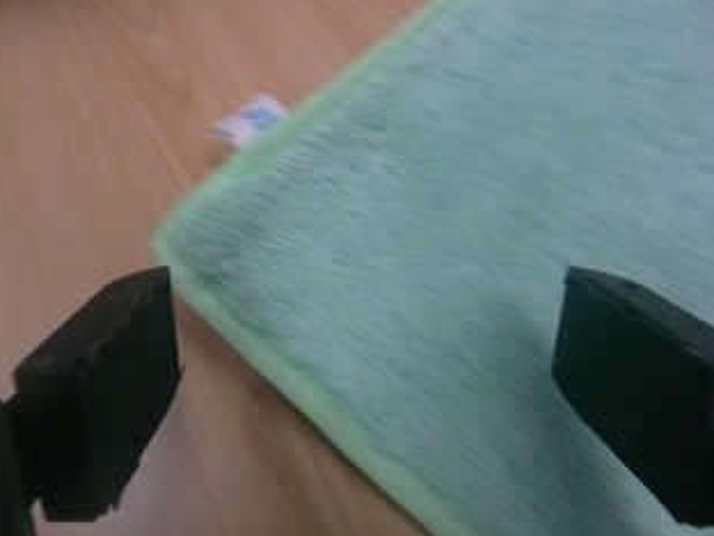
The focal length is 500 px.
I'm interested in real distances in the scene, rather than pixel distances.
Measure how far the point at [561, 282] and the point at [570, 62] are from each other.
Answer:
roughly 2.9 inches
i need the depth for the point at [470, 280]
Answer:
Somewhere near 4.1 inches.
How far off is the point at [561, 282] from whoever took this picture?
Answer:
Roughly 4.2 inches.
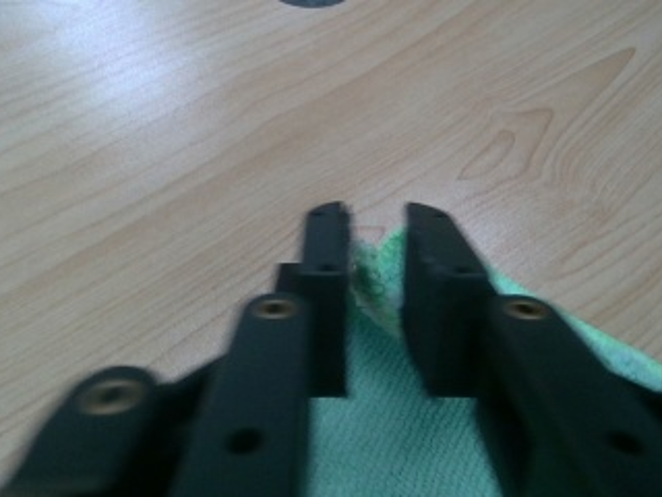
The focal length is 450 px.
Measure how far the point at [528, 394] and the point at [156, 88] are from each other.
Answer:
roughly 7.0 inches
i need the depth for the point at [106, 282]
Answer:
Somewhere near 5.5 inches.
How far off is the point at [290, 63] from whoever took this picture?
Answer:
Roughly 7.6 inches.
